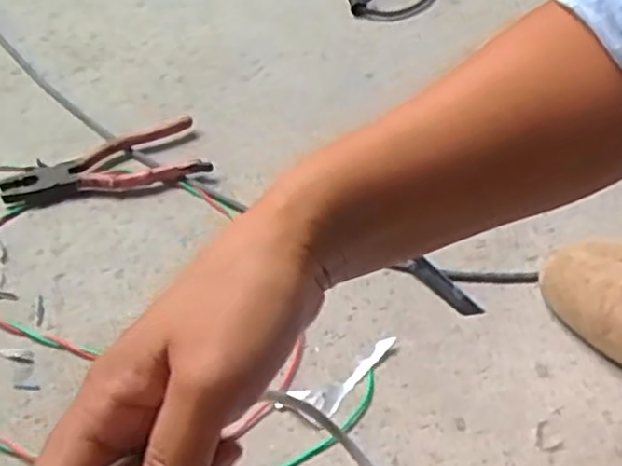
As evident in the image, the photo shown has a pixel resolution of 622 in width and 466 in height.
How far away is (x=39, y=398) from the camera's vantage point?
545 millimetres

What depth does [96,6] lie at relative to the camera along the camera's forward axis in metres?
0.918

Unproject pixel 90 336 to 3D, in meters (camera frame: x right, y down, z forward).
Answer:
(-0.174, 0.082, 0.577)

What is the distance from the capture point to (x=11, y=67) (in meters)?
0.807

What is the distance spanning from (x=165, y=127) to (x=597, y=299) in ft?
1.421

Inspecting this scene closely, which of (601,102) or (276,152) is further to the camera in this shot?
(276,152)

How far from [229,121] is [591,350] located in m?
0.416

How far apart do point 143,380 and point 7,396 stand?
0.347 meters

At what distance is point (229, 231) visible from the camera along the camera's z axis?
269 millimetres

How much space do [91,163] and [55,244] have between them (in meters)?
0.098

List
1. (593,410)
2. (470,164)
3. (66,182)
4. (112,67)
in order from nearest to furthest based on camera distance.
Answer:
(470,164)
(593,410)
(66,182)
(112,67)

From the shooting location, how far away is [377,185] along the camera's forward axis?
280mm

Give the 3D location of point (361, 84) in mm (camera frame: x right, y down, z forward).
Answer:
(56, -167, 821)

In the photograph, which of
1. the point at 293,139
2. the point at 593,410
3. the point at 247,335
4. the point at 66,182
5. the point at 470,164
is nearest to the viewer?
the point at 247,335

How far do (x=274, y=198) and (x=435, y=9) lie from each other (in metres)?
0.728

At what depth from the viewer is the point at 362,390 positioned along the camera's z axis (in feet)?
1.808

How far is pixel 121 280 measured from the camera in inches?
24.34

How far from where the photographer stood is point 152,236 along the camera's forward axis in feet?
2.138

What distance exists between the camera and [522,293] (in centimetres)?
61.0

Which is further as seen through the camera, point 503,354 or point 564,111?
point 503,354

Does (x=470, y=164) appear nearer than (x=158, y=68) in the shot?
Yes

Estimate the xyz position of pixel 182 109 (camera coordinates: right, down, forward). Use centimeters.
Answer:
(-13.6, -13.1, 77.2)

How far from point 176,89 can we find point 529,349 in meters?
0.458
